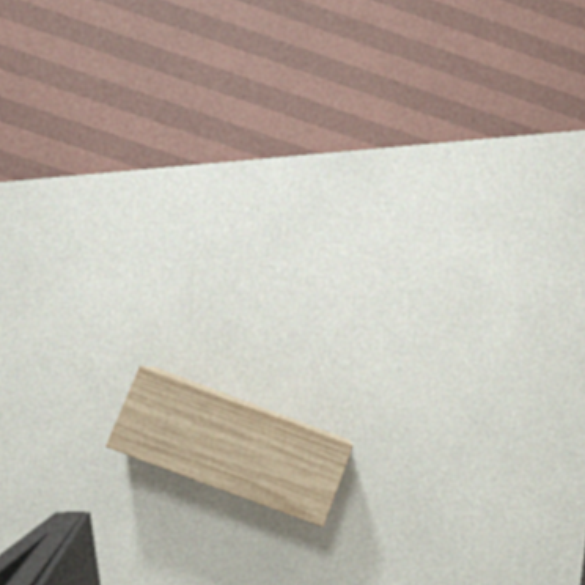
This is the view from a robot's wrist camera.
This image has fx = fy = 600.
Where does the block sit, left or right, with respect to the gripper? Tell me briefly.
Left, as far as I can tell.
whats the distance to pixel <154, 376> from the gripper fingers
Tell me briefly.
Looks like 6.4 inches.
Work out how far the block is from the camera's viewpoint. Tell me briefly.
Maybe 8.9 inches.
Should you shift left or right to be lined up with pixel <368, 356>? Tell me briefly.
It's right for pixel <368, 356>.
